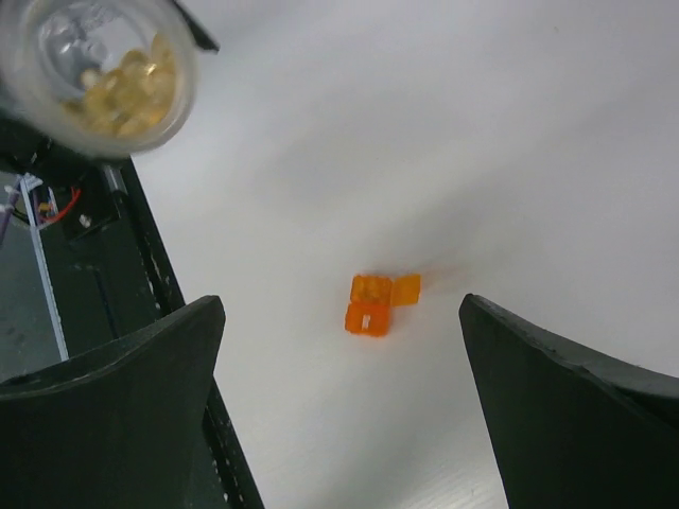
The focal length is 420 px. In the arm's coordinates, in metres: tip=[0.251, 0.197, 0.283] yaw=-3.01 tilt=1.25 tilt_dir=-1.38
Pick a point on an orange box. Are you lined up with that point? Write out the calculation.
Orange box: pixel (366, 318)
Spot straight below the gripper: (393, 370)
Error right in the picture ≈ -0.021 m
Error up in the picture ≈ 0.046 m
Picture right, in the arm's axes = (cos(yaw), sin(yaw)) = (cos(-3.01), sin(-3.01)) = (-0.991, -0.131)
Picture up, in the arm's axes = (-sin(yaw), cos(yaw)) = (0.131, -0.991)
Move = error right · picture right + error up · picture up = -0.021 · (-0.991, -0.131) + 0.046 · (0.131, -0.991) = (0.027, -0.043) m
New position = tip + move = (0.251, 0.197) + (0.027, -0.043) = (0.278, 0.154) m
Length of the move = √(0.027² + (-0.043)²) = 0.051 m
Lined up (within 0.02 m)? 0.051 ≥ 0.02, so no
